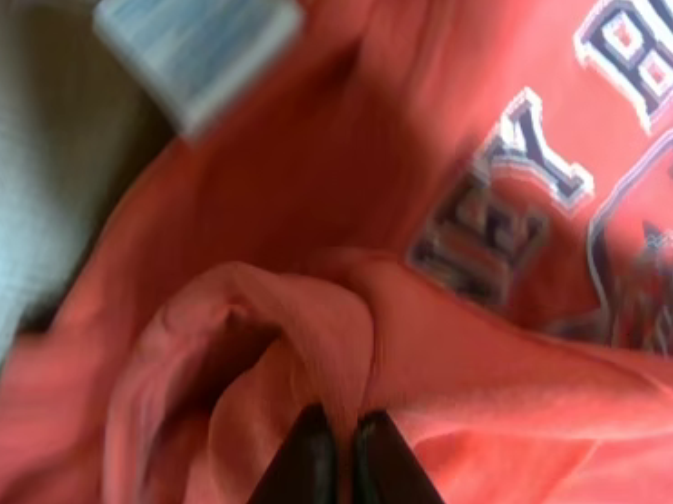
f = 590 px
Query: Would you say the spot at pixel (376,492) or the spot at pixel (40,396) is farther from the camera?
Result: The spot at pixel (40,396)
Query: Would you say the spot at pixel (305,468) or the spot at pixel (8,178) is farther from the camera?
Result: The spot at pixel (8,178)
Query: From this vantage point, how far off is the spot at pixel (78,118), in centimetres? Roughly is fine.
Result: Approx. 13 cm
Query: i need the depth for the spot at pixel (22,307)
Report lengths in centimetres. Roughly is fine.
Result: Approx. 14 cm
Query: How far is the spot at pixel (8,178) to the spot at pixel (305,468), in centimetres? Roughly is fine.
Result: Approx. 10 cm
Query: the camera and the spot at pixel (22,176) less than 9 cm apart? Answer yes or no.
Result: No
